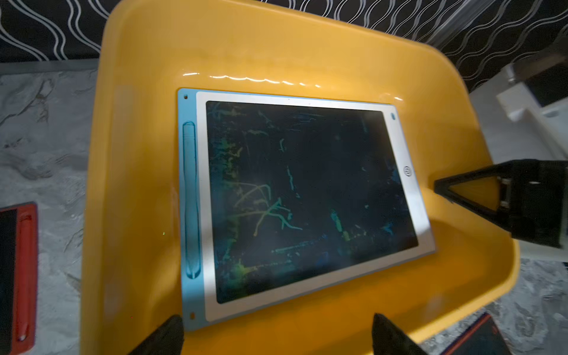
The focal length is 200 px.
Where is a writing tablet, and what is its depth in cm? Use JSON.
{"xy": [307, 196], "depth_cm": 20.7}
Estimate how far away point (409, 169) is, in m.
0.278
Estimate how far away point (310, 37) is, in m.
0.200
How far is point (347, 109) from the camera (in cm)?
25.9
